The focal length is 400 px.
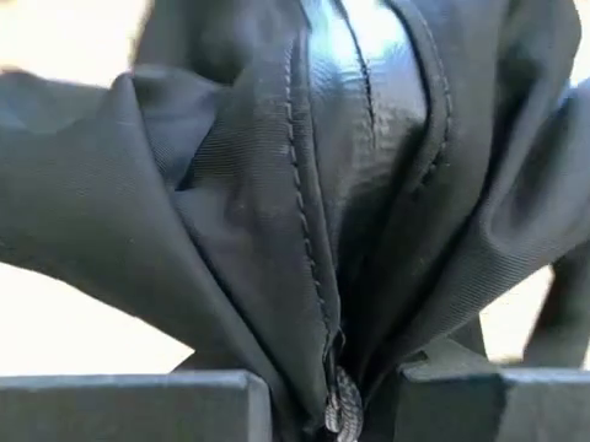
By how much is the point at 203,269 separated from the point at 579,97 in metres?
0.09

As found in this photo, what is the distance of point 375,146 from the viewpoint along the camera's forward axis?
0.251 ft

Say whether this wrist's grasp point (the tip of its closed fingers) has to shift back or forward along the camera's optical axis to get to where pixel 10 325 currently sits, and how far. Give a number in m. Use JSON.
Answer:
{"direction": "forward", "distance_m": 0.326}

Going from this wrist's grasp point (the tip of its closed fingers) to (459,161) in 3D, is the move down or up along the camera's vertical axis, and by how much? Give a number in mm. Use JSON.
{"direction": "up", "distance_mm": 30}

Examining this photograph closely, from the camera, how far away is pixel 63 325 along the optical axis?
42.2 cm

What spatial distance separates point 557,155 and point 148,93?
0.291 ft

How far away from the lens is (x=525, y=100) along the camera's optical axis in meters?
0.09

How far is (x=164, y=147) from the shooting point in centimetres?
8.0

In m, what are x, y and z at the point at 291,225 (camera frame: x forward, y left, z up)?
(0.073, 0.001, -0.001)

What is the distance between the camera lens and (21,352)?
0.42 metres

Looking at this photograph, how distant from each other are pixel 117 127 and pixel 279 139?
3.1 centimetres

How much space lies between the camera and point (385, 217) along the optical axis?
81mm

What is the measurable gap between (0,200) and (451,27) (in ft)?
0.32

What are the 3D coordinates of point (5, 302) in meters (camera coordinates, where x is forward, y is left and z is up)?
(0.444, 0.339, -0.096)

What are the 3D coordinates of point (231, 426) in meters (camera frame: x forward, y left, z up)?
(0.035, 0.006, -0.018)

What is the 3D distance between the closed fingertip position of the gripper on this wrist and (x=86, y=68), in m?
0.51

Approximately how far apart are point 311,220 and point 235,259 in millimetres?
16

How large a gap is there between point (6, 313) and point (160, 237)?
495 mm

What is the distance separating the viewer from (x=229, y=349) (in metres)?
0.06

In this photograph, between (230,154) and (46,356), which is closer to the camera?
(230,154)

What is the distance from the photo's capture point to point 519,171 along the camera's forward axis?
0.09 meters

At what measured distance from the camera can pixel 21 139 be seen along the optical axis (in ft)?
0.25

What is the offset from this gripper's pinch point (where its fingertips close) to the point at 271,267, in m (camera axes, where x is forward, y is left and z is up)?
(-0.037, 0.009, 0.011)

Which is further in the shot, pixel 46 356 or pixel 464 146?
pixel 46 356
